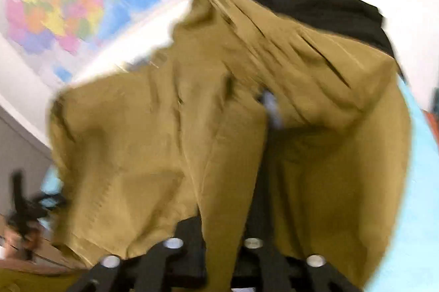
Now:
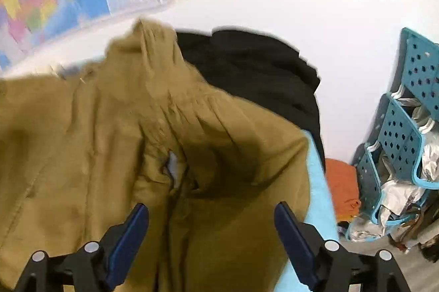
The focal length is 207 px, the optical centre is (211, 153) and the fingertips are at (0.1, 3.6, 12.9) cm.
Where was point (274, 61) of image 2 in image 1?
[339, 6]
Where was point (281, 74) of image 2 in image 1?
[349, 16]
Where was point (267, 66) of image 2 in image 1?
[335, 11]
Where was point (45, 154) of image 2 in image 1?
[130, 137]
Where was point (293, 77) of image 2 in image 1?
[360, 16]
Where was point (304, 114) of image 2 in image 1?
[380, 47]
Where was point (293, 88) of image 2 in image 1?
[363, 25]
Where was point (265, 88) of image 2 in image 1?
[341, 29]
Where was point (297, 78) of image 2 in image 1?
[363, 17]
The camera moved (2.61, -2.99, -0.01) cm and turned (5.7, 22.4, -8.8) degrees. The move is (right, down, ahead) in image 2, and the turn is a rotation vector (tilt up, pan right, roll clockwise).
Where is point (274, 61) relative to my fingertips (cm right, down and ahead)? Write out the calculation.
In image 1: (339, 6)
Lens distortion: too large to triangulate
Depth by eye ≈ 29.4 cm
Right of the camera ≈ 10.1 cm
Down from the camera ≈ -14.6 cm
From the fingertips = (right, down, depth) - fingertips = (10.1, -14.6, 29.4) - (0.1, 3.6, 12.9) = (10.0, -18.2, 16.5) cm
Between the fingers? no
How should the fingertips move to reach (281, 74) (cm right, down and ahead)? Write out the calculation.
In image 1: (349, 16)
Lens distortion: too large to triangulate
Depth by eye ≈ 27.3 cm
Right of the camera ≈ 10.3 cm
Down from the camera ≈ -11.5 cm
From the fingertips = (right, down, depth) - fingertips = (10.3, -11.5, 27.3) - (0.1, 3.6, 12.9) = (10.2, -15.1, 14.4) cm
Between the fingers? no
